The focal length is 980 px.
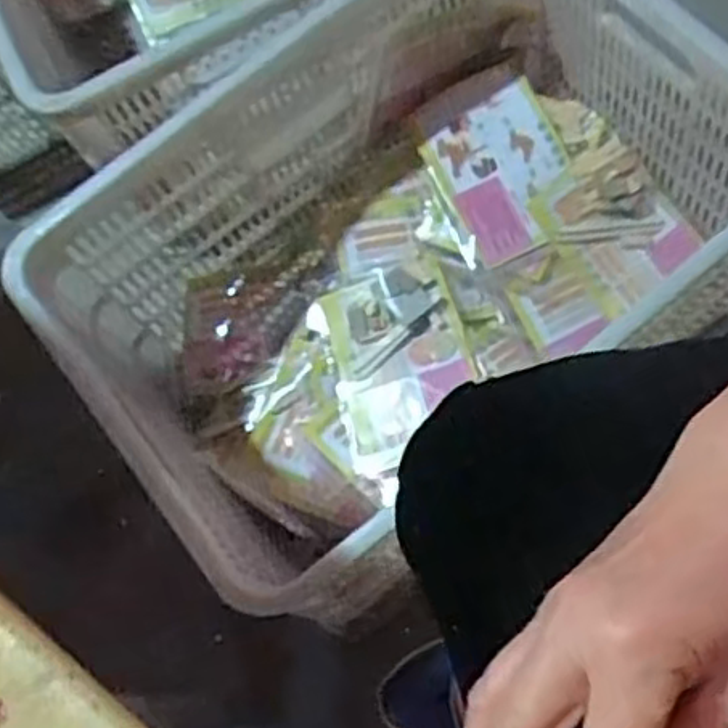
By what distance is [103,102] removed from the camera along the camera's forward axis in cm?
94.3

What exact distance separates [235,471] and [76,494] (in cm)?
21.5

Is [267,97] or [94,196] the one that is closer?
[94,196]

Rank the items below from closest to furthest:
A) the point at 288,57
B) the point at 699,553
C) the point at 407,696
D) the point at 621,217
the point at 699,553 < the point at 407,696 < the point at 288,57 < the point at 621,217

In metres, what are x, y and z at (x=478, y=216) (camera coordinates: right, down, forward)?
(0.124, -0.160, 1.054)

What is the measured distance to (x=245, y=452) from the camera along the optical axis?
1.07 meters

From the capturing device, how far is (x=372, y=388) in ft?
3.42

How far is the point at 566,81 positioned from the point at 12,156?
703 millimetres

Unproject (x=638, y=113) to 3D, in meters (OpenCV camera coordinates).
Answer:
(0.298, -0.271, 1.043)

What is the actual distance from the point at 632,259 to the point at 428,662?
0.49 m

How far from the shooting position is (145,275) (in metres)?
1.02

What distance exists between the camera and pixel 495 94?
42.44 inches

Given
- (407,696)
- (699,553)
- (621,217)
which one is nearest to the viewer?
(699,553)

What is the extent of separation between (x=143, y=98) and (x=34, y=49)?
7.61 inches

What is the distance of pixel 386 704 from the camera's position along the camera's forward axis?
813mm

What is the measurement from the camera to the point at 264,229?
114.5 centimetres

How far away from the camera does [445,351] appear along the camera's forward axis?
41.20 inches

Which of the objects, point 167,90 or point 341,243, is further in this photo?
point 341,243

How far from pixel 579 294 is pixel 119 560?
0.59m

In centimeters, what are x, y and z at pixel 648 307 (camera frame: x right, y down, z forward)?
(22.4, -4.4, 75.7)

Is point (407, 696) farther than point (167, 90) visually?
No

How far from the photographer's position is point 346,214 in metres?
1.08

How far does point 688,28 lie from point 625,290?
0.27m
